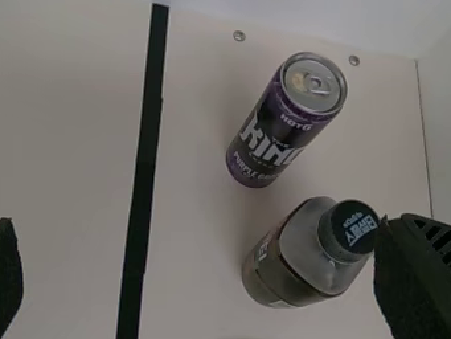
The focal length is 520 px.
Judging by the image, how wide do you think the upright can @ column 285, row 123 is? I need it in cm.
That'd be about 5.4 centimeters.
How far away from the viewer does the black-capped bottle @ column 303, row 260 sit? I need it in cm.
I'd say 36.9 centimeters.
The upright can @ column 285, row 123 — depth? I need it in cm.
The depth is 40.1 centimeters.
how far is it the upright can @ column 285, row 123 to the black-capped bottle @ column 303, row 260
I need it in cm.
~10.7 centimeters
